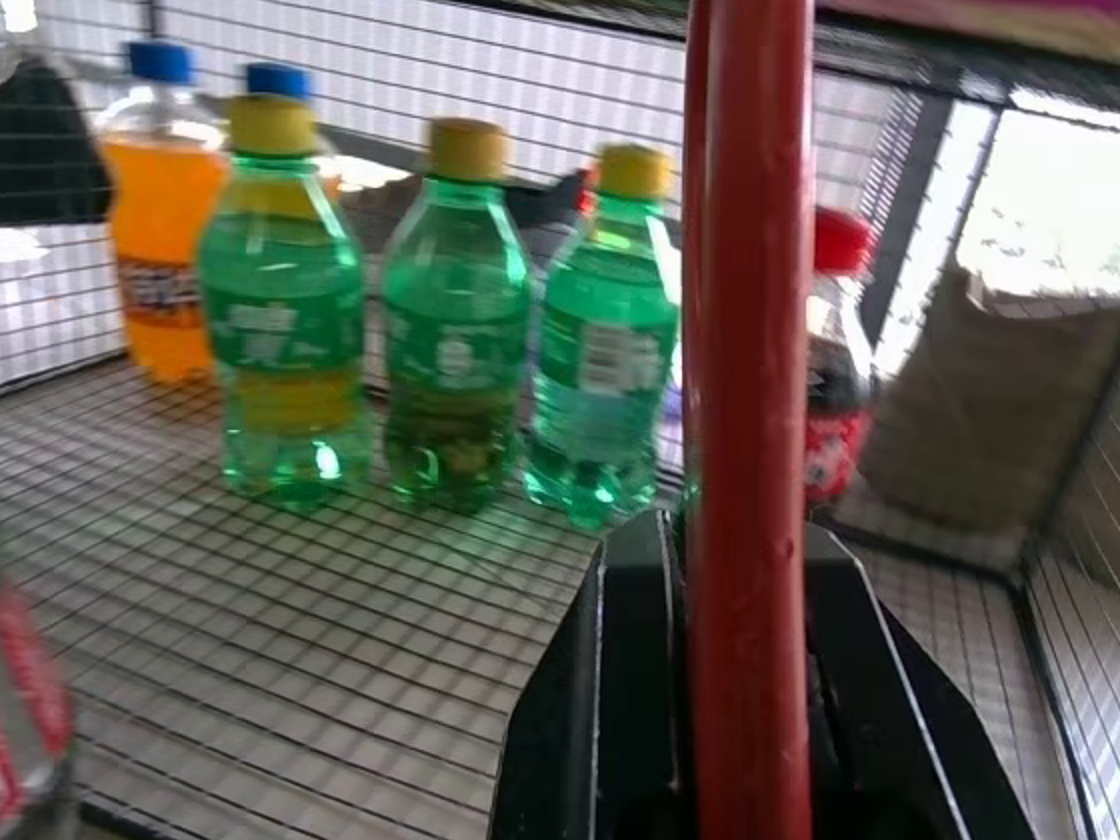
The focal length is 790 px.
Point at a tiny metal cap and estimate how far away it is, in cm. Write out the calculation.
Position in the image: (467, 151)
Endpoints: (431, 150), (505, 150)
Apparent size = 505 - 431 = 74 px
True size: about 2.7 cm
Distance = focal length * true size / apparent size = 790 * 2.7 / 74 = 28.8 cm
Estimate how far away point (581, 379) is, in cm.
31.3
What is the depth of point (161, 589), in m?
0.28
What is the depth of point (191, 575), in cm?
28.4
